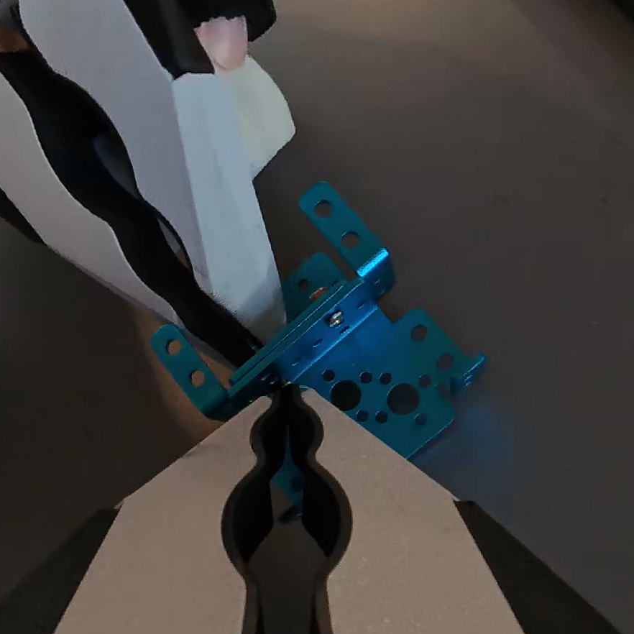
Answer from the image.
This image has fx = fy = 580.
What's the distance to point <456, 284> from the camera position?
17.1cm
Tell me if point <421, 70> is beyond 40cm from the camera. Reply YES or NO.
NO
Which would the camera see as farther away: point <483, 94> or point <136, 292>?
point <483, 94>
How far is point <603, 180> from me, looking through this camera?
17.3cm
